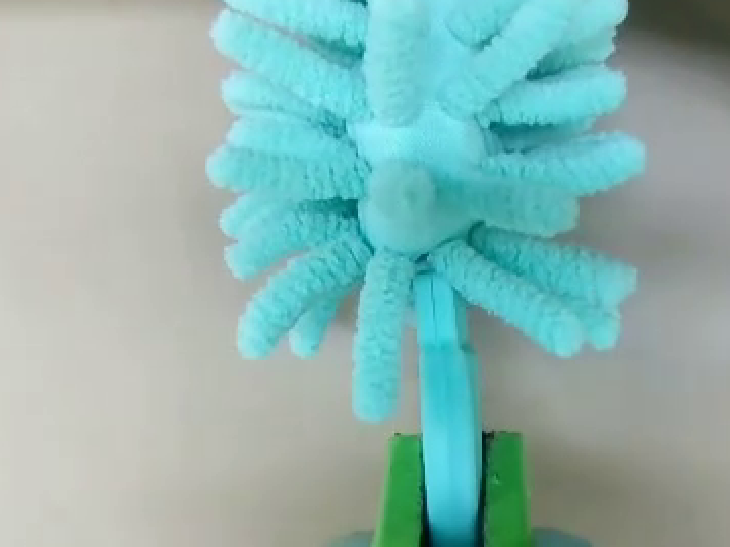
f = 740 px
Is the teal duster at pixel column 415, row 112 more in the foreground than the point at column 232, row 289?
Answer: yes
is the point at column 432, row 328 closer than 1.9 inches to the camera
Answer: no
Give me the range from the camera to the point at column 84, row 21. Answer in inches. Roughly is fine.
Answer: About 8 inches from the camera.
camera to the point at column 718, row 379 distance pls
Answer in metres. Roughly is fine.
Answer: It's roughly 0.17 metres from the lens.
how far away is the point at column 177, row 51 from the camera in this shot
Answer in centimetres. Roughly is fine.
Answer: 20 centimetres, roughly.
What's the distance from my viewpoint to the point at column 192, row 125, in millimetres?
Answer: 196 millimetres, roughly.
